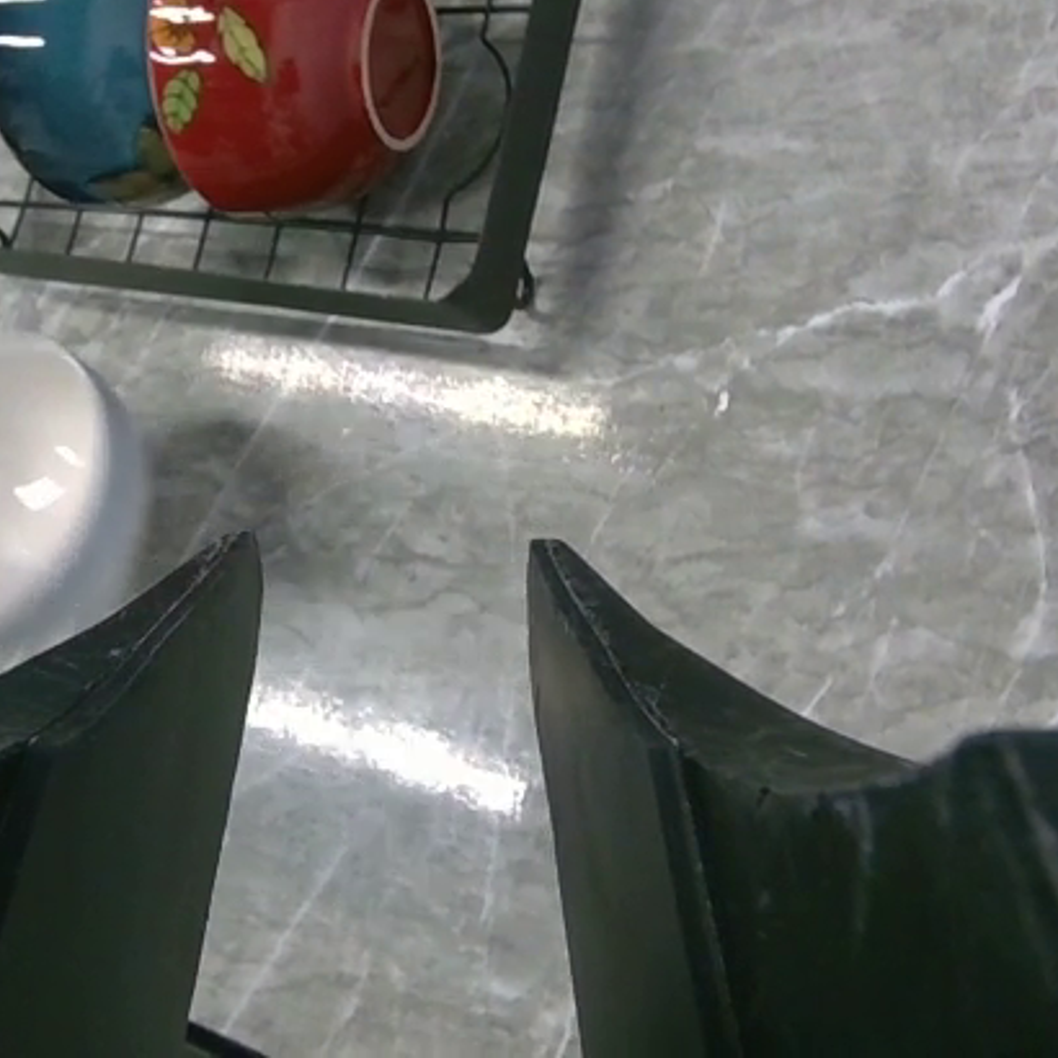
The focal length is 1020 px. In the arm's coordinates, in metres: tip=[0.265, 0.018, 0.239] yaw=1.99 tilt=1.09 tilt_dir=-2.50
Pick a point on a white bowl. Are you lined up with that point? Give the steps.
White bowl: at (1, 491)
Going straight down, the gripper lands at: (671, 589)
Offset right in the picture ≈ -0.244 m
Offset up in the picture ≈ 0.037 m
Picture right, in the arm's axes = (cos(yaw), sin(yaw)) = (cos(1.99), sin(1.99)) = (-0.407, 0.913)
Picture up, in the arm's axes = (-sin(yaw), cos(yaw)) = (-0.913, -0.407)
Move = offset right × picture right + offset up × picture up = -0.244 × (-0.407, 0.913) + 0.037 × (-0.913, -0.407) = (0.066, -0.238) m
Goal = tip + move = (0.265, 0.018) + (0.066, -0.238) = (0.331, -0.220) m
Length of the move = √(0.066² + (-0.238)²) = 0.247 m
Lined up (within 0.02 m)? 0.247 ≥ 0.02, so no
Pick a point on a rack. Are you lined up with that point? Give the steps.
Rack: at (432, 251)
Going straight down, the gripper lands at: (671, 589)
Offset right in the picture ≈ -0.089 m
Offset up in the picture ≈ 0.135 m
Picture right, in the arm's axes = (cos(yaw), sin(yaw)) = (cos(1.99), sin(1.99)) = (-0.407, 0.913)
Picture up, in the arm's axes = (-sin(yaw), cos(yaw)) = (-0.913, -0.407)
Move = offset right × picture right + offset up × picture up = -0.089 × (-0.407, 0.913) + 0.135 × (-0.913, -0.407) = (-0.087, -0.136) m
Goal = tip + move = (0.265, 0.018) + (-0.087, -0.136) = (0.178, -0.118) m
Length of the move = √((-0.087)² + (-0.136)²) = 0.161 m
Lined up (within 0.02 m)? 0.161 ≥ 0.02, so no
